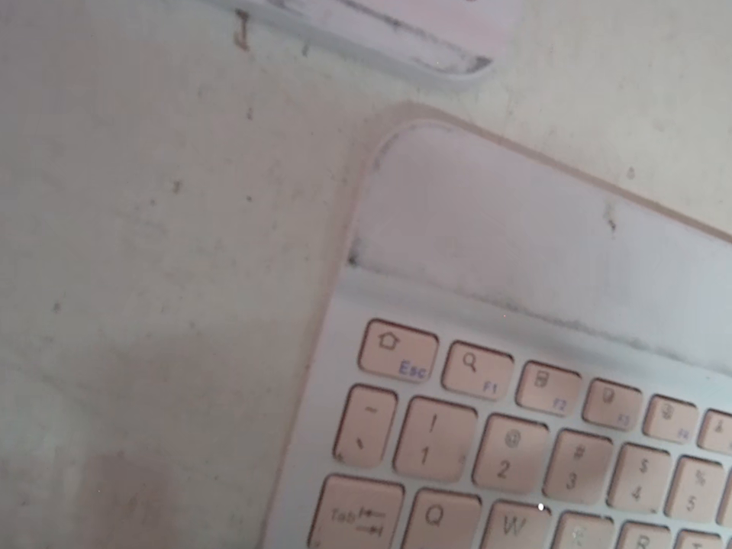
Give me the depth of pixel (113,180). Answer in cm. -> 9.4 cm
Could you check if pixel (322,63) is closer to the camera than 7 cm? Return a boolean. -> false
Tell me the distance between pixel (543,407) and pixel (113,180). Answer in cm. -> 8.7 cm
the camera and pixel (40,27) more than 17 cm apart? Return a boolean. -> false
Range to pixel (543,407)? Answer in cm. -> 10.4 cm
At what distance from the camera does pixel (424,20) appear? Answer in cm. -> 9.3 cm
